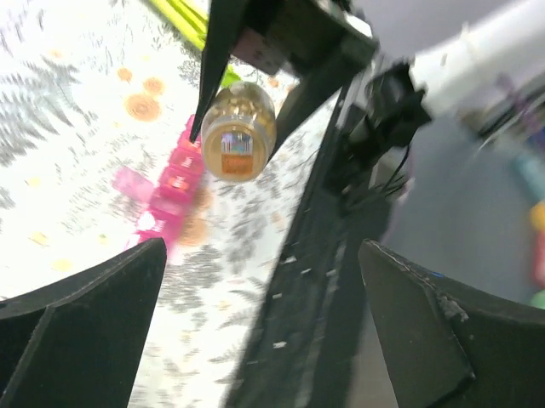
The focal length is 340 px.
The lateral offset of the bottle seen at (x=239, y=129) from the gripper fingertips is 1.4 centimetres to the left.
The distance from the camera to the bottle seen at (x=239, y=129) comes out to 18.9 centimetres.
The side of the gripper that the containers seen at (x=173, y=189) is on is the left.
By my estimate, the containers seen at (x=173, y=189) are 36.4 centimetres from the camera.
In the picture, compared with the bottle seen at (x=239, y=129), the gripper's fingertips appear lower.
